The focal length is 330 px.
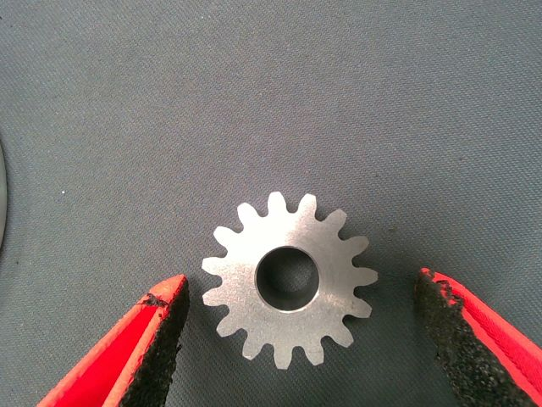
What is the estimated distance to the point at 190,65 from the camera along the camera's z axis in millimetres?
108

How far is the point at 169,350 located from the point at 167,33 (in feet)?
0.32

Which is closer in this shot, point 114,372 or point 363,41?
point 114,372

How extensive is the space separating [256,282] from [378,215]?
0.148 feet

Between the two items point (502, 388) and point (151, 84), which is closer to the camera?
point (502, 388)

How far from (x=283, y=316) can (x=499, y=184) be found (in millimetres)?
79

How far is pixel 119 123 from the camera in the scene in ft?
0.35

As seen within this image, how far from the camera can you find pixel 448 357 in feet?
0.24

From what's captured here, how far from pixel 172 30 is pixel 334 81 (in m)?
0.06

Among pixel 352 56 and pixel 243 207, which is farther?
pixel 352 56

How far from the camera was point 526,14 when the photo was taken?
10.4cm

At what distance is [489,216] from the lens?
0.327 feet

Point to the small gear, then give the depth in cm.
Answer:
[290,279], 10.1 cm

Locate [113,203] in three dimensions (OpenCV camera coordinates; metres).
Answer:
(-0.053, 0.002, 0.105)

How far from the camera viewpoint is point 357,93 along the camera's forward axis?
0.10 m

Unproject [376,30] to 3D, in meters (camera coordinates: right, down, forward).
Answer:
(0.033, -0.055, 0.105)

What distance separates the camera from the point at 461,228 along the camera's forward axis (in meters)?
0.10

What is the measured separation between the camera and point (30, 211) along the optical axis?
10.5 centimetres
